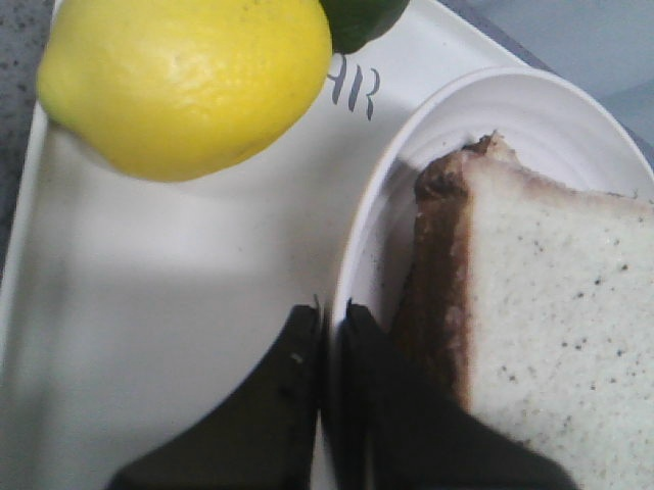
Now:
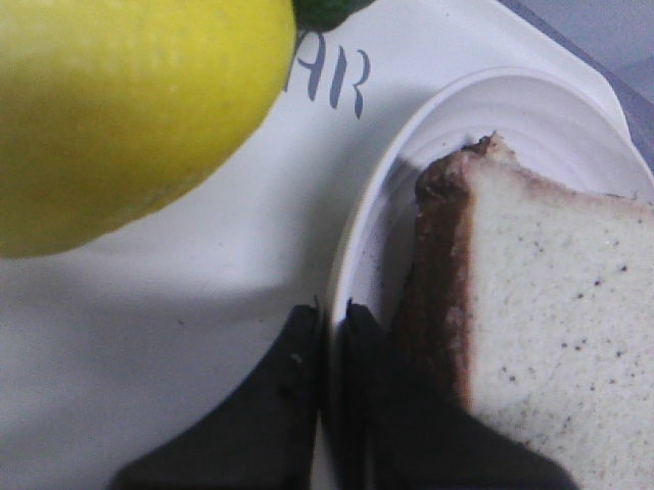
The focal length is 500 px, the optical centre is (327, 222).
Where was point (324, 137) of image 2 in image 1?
[342, 132]
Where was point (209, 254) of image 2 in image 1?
[259, 205]
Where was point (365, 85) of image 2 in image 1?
[375, 95]
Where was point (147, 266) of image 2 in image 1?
[219, 208]
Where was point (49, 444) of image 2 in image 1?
[159, 310]
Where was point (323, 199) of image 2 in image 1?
[340, 177]
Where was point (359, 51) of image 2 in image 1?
[372, 69]
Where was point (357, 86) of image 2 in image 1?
[369, 95]
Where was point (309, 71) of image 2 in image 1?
[333, 82]
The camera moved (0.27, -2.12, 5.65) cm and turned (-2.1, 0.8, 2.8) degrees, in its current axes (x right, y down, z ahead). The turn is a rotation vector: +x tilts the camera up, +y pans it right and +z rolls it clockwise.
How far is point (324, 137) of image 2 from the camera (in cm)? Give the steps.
Same point in image 1: (342, 132)
Lens distortion: small
With the camera's turn undone = (342, 132) rotated by (2.1, -0.8, -2.8) degrees = (330, 113)
Parallax in y = 113 - 137 = -24 px
Pixels from centre = 113 - 222 = -109 px
Depth = (focal length * move down - pixels from centre * move ahead) / parallax = (500 * (-2.12) - (-109) * 5.65) / (-24) = (-1060 - (-615.85)) / (-24) = -444.15 / (-24) = 18.5 cm
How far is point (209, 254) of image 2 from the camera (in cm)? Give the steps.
Same point in image 1: (259, 205)
Lens distortion: small
With the camera's turn undone = (259, 205) rotated by (2.1, -0.8, -2.8) degrees = (251, 190)
Parallax in y = 190 - 254 = -64 px
Pixels from centre = 190 - 222 = -32 px
Depth = (focal length * move down - pixels from centre * move ahead) / parallax = (500 * (-2.12) - (-32) * 5.65) / (-64) = (-1060 - (-180.8)) / (-64) = -879.2 / (-64) = 13.7 cm
